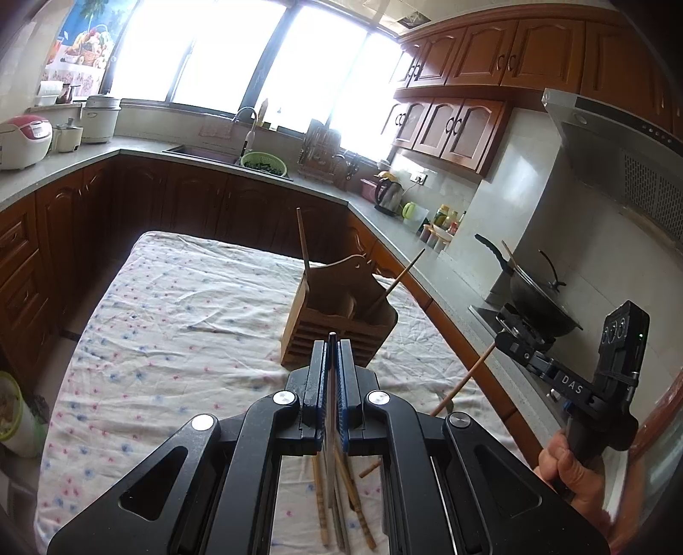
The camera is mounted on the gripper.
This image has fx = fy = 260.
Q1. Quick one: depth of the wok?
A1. The camera is separated from the wok by 60.9 centimetres.

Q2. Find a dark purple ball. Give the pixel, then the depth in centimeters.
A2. I'd need a view that shows the dark purple ball, and this one doesn't.

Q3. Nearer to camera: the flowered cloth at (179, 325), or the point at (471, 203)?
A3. Measured from the camera, the closer of the flowered cloth at (179, 325) and the point at (471, 203) is the flowered cloth at (179, 325).

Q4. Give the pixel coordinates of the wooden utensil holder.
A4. (342, 318)

